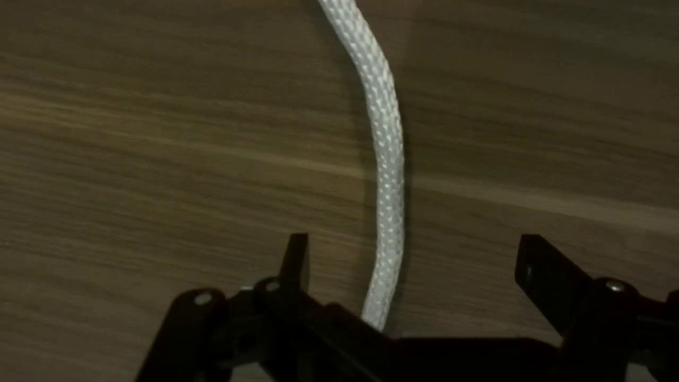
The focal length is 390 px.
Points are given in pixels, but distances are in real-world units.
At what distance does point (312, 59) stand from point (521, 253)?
0.12 metres

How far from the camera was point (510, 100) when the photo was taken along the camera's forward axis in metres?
0.18

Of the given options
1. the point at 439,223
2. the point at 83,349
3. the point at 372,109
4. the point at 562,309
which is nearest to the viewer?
the point at 562,309

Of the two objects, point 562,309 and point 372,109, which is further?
point 372,109

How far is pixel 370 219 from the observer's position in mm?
196

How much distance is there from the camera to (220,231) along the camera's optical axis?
20.3 cm

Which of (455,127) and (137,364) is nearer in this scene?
(455,127)

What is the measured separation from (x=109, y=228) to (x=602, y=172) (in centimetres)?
24.9

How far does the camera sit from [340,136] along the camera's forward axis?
186 mm

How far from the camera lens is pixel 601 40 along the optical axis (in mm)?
170

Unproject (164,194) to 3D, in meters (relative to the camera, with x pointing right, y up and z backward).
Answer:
(-0.091, -0.001, -0.199)

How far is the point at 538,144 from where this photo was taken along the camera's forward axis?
18.2cm

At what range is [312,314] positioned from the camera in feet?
0.31

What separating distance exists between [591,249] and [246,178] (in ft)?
0.58

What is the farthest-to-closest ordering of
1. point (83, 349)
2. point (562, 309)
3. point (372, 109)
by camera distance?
point (83, 349) > point (372, 109) > point (562, 309)

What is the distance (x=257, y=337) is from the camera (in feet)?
0.37

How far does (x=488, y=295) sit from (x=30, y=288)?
25.2 cm

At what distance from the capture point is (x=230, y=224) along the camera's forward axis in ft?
0.66

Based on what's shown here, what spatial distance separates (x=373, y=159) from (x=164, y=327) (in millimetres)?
120

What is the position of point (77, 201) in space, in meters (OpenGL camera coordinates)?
(-0.137, -0.004, -0.203)

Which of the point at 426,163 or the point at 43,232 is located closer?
the point at 426,163

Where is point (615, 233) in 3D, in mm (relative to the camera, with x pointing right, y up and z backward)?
(135, -20, -192)

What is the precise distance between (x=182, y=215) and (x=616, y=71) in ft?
0.71
